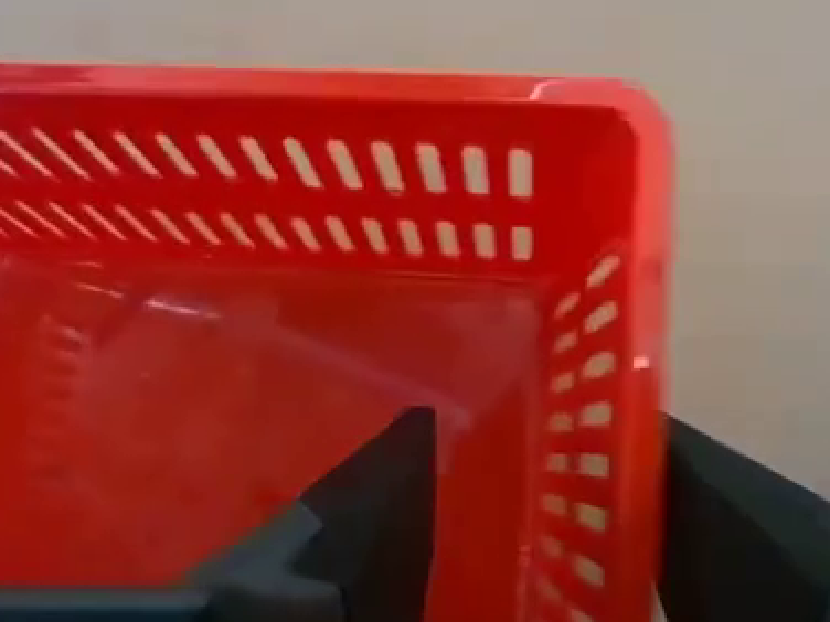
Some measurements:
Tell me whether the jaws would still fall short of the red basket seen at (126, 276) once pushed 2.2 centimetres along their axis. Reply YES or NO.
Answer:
YES.
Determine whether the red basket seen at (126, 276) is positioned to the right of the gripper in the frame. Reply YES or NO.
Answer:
NO.
